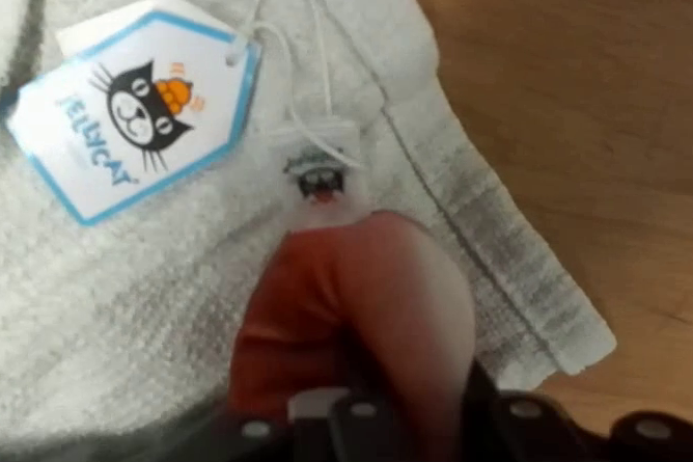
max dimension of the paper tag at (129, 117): 2 in
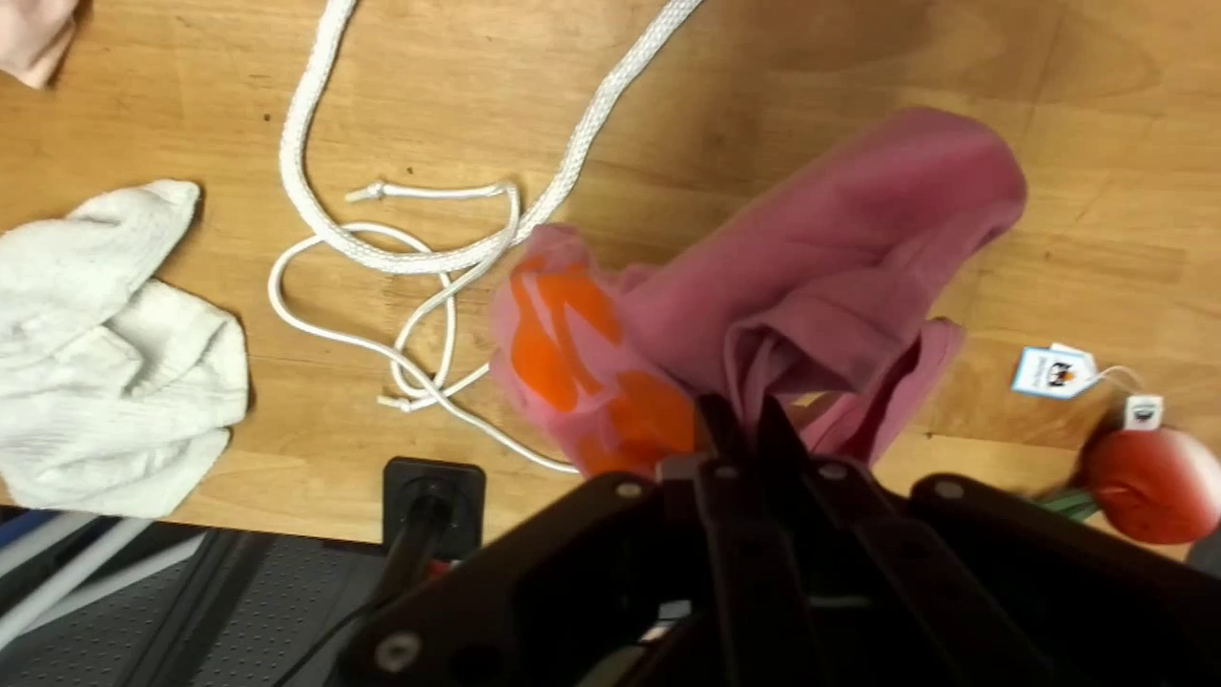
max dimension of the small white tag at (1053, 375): 2 in
